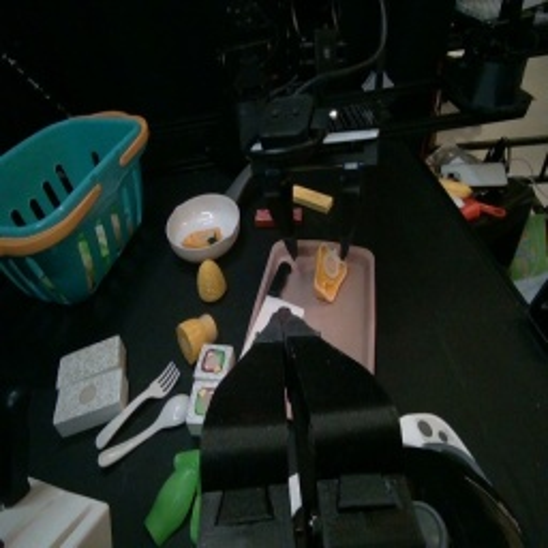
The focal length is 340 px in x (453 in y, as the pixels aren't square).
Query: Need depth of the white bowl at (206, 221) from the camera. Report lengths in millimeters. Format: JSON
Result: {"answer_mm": 605}
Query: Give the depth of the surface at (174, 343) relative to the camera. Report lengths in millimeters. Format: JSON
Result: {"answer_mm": 462}
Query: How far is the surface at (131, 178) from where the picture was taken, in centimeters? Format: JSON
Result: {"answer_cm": 55.4}
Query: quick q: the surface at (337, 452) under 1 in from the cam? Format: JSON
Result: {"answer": false}
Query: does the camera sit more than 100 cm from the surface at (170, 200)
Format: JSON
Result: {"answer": false}
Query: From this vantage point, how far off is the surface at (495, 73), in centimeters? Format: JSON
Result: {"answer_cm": 68.7}
